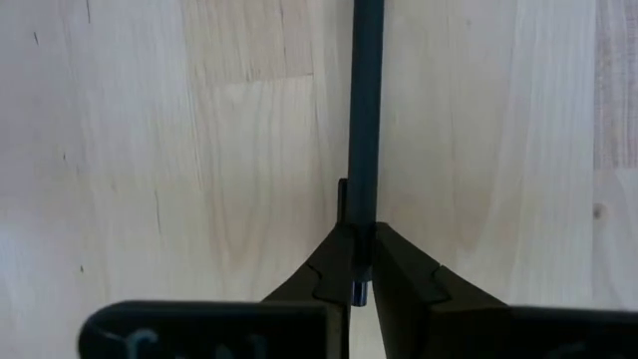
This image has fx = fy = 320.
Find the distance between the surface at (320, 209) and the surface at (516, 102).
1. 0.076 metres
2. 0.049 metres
1. 0.076 metres
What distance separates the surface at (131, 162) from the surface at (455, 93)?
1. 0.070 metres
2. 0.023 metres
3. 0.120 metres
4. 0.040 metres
3. 0.120 metres
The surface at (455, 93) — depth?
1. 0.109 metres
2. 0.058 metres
1. 0.109 metres
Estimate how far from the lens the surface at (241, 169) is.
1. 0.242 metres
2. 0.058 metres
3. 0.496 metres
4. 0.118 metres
4. 0.118 metres
